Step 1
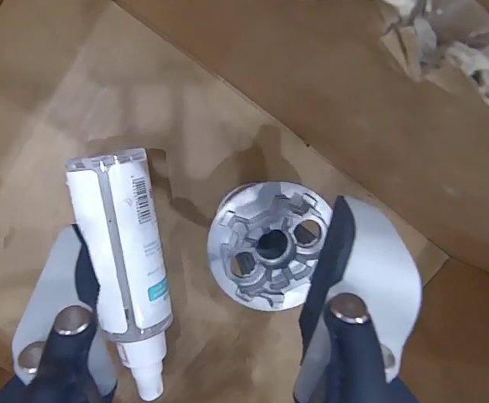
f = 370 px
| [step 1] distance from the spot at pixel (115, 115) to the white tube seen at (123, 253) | 3.2 in. |
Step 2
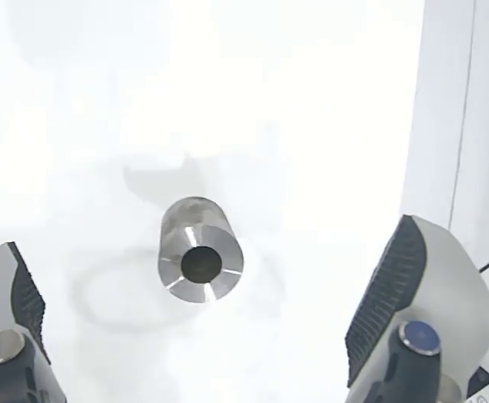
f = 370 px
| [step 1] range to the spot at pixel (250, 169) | 8.5 in. |
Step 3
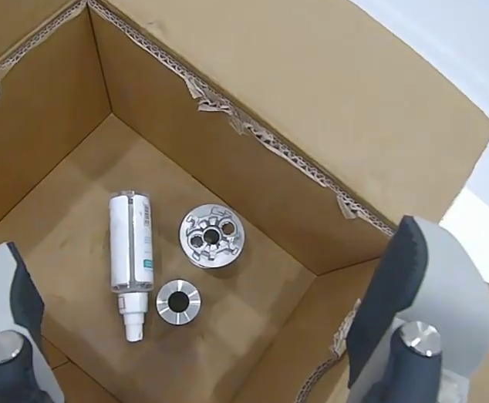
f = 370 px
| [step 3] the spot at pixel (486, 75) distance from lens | 56.0 in. |
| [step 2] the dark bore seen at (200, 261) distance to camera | 6.3 in. |
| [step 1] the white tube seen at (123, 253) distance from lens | 6.7 in. |
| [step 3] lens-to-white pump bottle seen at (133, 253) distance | 13.5 in. |
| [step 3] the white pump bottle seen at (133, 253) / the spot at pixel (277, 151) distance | 6.6 in. |
